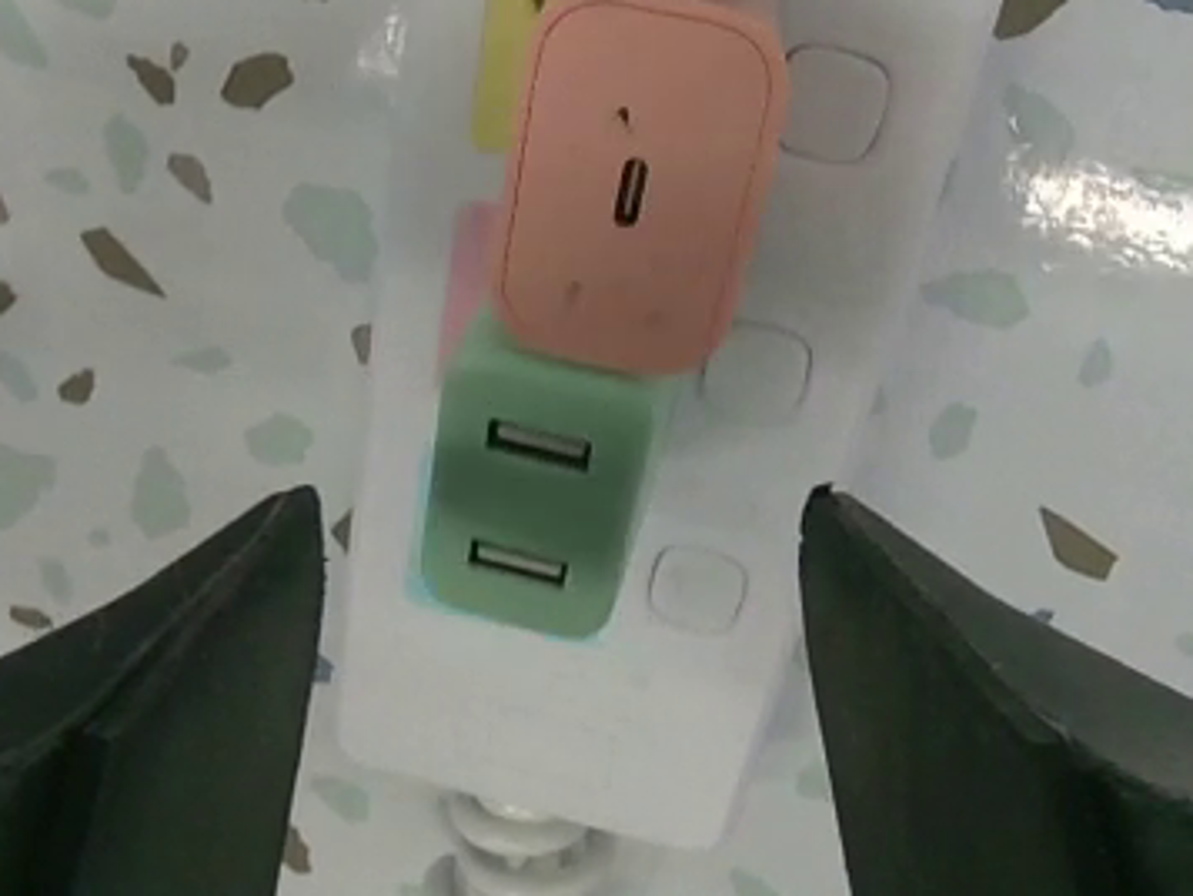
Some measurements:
Q: Could you tell me the width of the teal plug at column 549, row 446?
A. 4.6 cm
B. 0.8 cm
C. 2.5 cm
D. 1.4 cm
A: C. 2.5 cm
Q: Kindly provide the distance between the teal plug at column 549, row 446 and the white power strip at column 629, row 730.
A. 2.2 cm
B. 1.0 cm
C. 4.5 cm
D. 9.5 cm
A: D. 9.5 cm
Q: Of the two, the white power strip and the teal plug at column 549, row 446, which one is farther back?
A. the teal plug
B. the white power strip
A: B. the white power strip
